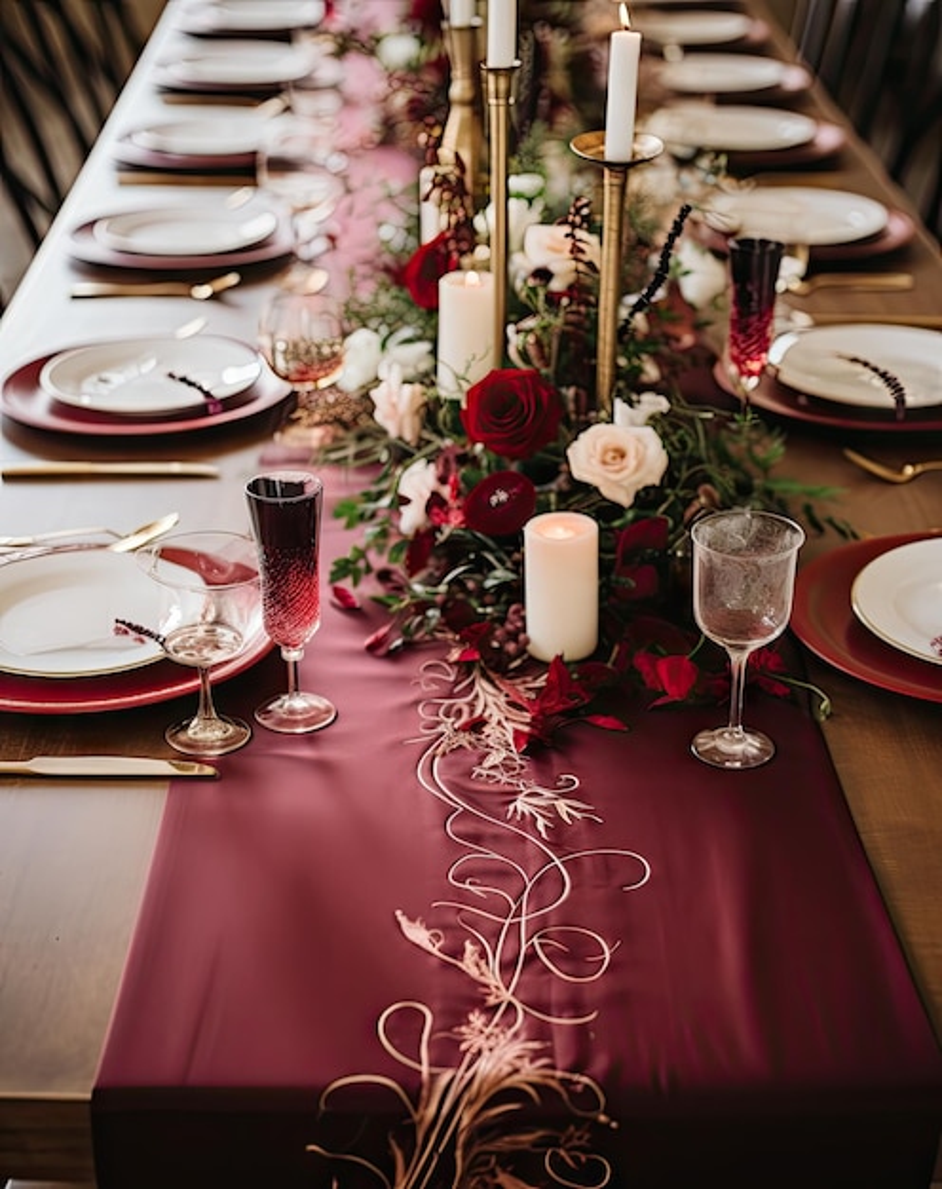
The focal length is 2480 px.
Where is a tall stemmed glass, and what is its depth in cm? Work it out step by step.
Location: (741, 612)
Opposite edges: (732, 766), (749, 509)
Apparent size = sqrt((749 - 732)^2 + (766 - 509)^2) = 258 px
Physical size: about 21.5 cm
Distance = focal length * physical size / apparent size = 2480 * 21.5 / 258 = 206.7 cm
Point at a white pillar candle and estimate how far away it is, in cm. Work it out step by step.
Location: (561, 585)
Opposite edges: (561, 513), (565, 660)
Apparent size = sqrt((565 - 561)^2 + (660 - 513)^2) = 147 px
Physical size: about 13.1 cm
Distance = focal length * physical size / apparent size = 2480 * 13.1 / 147 = 221.0 cm
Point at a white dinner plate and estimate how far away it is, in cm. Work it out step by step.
Location: (150, 375)
Opposite edges: (40, 382), (261, 367)
Apparent size = sqrt((261 - 40)^2 + (382 - 367)^2) = 222 px
Physical size: about 25.7 cm
Distance = focal length * physical size / apparent size = 2480 * 25.7 / 222 = 287.1 cm
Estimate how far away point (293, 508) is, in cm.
206.7
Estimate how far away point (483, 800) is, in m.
2.063
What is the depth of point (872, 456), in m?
2.688
